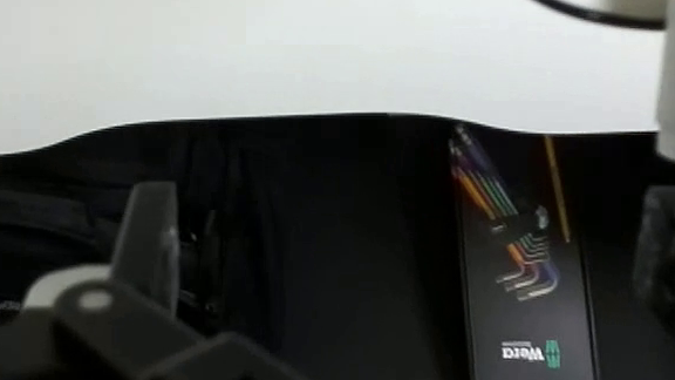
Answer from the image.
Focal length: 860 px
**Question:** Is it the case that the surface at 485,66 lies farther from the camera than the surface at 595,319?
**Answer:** no

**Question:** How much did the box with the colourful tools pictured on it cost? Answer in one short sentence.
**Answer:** I can't tell its price from the photo.

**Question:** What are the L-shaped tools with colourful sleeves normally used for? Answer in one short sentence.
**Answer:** They are hex keys, used for tightening and loosening screws or bolts.

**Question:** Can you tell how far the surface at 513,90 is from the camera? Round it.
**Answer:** about 15in

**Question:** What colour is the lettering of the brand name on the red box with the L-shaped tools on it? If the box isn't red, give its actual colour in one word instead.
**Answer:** Black

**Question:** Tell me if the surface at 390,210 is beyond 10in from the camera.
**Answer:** yes

